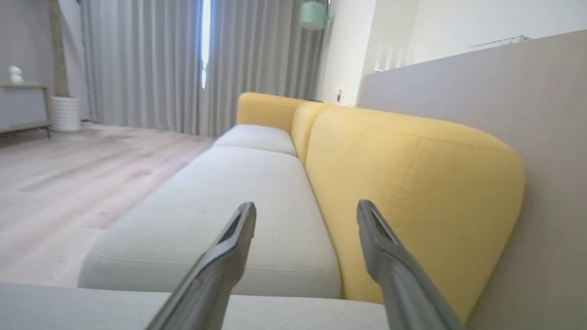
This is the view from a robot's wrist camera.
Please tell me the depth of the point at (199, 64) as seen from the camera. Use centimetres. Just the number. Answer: 338
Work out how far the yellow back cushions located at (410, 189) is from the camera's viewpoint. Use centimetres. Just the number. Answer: 45
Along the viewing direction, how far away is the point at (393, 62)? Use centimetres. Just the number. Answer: 161
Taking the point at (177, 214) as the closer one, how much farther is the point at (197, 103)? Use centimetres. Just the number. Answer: 286
